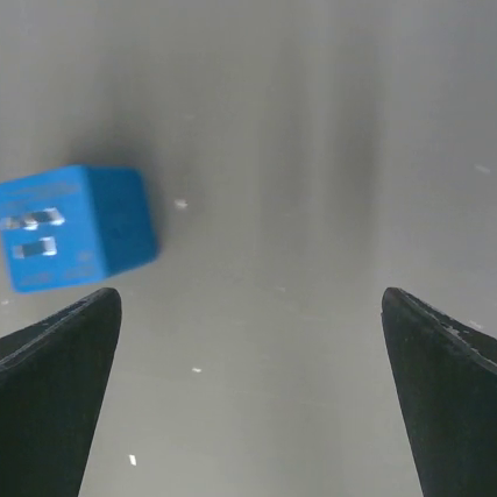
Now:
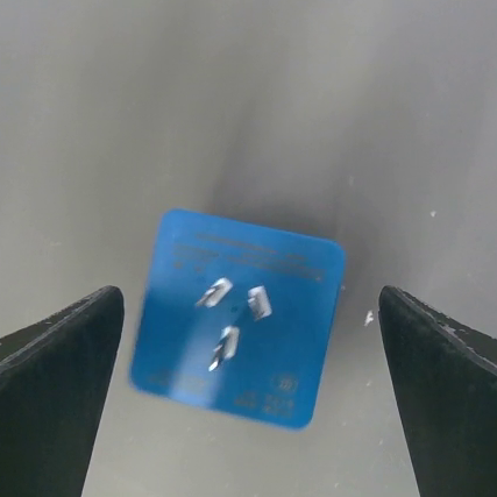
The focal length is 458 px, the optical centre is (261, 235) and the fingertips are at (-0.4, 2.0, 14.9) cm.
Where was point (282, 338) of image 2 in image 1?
[77, 230]
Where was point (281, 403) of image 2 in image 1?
[85, 269]
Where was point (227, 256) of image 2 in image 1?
[36, 197]
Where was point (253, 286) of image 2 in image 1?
[49, 208]
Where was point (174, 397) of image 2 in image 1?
[35, 289]
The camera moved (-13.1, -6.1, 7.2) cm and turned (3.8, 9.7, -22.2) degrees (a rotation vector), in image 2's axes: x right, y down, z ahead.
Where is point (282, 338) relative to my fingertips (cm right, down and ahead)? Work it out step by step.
Match in image 1: (77, 230)
Lens distortion: small
With the camera's turn undone = (77, 230) rotated by (-3.8, -9.7, 22.2) degrees = (-6, 170)
Parallax in x = -6 - 282 = -288 px
Pixels from centre = -6 - 261 = -267 px
Depth = (focal length × move right - pixels from centre × move ahead) / parallax = (458 × (-13.1) - (-267) × 7.2) / (-288) = (-5999.8 - (-1922.4)) / (-288) = -4077.4 / (-288) = 14.2 cm
Right of the camera = (x - centre x) × depth / focal length = (282 - 261) × 14.2 / 458 = 0.7 cm
Down from the camera = (y - centre y) × depth / focal length = (338 - 235) × 14.2 / 458 = 3.2 cm
From the fingertips = (right, down, depth) - fingertips = (0.7, 3.2, 14.2) - (-0.4, 2.0, 14.9) = (1.1, 1.2, -0.7) cm
Between the fingers? yes
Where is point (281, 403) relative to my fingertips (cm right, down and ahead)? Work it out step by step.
Match in image 1: (85, 269)
Lens distortion: small
With the camera's turn undone = (85, 269) rotated by (-3.8, -9.7, 22.2) degrees = (-16, 212)
Parallax in x = -16 - 281 = -297 px
Pixels from centre = -16 - 261 = -277 px
Depth = (focal length × move right - pixels from centre × move ahead) / parallax = (458 × (-13.1) - (-277) × 7.2) / (-297) = (-5999.8 - (-1994.4)) / (-297) = -4005.4 / (-297) = 13.5 cm
Right of the camera = (x - centre x) × depth / focal length = (281 - 261) × 13.5 / 458 = 0.6 cm
Down from the camera = (y - centre y) × depth / focal length = (403 - 235) × 13.5 / 458 = 5.0 cm
From the fingertips = (right, down, depth) - fingertips = (0.6, 5.0, 13.5) - (-0.4, 2.0, 14.9) = (1.0, 3.0, -1.4) cm
Between the fingers? maybe
